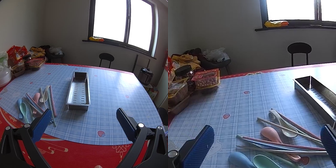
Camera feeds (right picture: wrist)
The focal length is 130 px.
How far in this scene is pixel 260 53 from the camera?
4.675 ft

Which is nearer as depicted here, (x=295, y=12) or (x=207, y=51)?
(x=207, y=51)

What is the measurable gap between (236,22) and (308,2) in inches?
35.88

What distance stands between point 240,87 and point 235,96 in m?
0.07

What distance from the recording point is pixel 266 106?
465 millimetres

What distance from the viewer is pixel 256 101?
502mm

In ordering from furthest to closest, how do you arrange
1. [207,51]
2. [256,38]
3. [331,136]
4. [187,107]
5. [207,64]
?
[256,38] > [207,51] > [207,64] > [187,107] > [331,136]

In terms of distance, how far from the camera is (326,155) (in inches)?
9.61

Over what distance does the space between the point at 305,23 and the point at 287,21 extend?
11.54 inches

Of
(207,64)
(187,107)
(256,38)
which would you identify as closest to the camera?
(187,107)

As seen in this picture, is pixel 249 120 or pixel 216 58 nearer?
pixel 249 120

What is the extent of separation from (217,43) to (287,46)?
0.76 metres

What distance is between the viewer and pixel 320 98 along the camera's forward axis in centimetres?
45.2

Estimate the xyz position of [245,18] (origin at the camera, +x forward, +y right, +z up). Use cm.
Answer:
(127.3, -8.5, 69.0)

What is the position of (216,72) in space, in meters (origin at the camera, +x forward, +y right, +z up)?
(0.625, -0.169, 0.054)

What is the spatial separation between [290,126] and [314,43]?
1365mm

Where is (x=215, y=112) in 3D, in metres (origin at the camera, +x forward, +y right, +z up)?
(0.472, -0.137, -0.103)

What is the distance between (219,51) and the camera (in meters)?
1.20

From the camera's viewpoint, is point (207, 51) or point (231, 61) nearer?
point (207, 51)

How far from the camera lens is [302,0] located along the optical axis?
1.29m

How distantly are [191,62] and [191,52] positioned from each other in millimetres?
189

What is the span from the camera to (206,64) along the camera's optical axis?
112.4 centimetres

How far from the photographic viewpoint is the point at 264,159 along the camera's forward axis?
0.858ft
